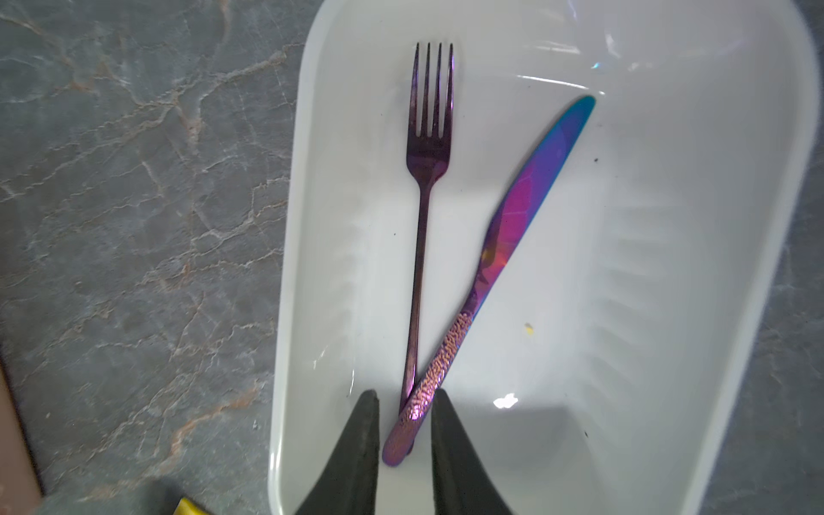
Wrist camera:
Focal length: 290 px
From the fingertips, the distance to the fork near (419,249) comes to 3.4 inches.
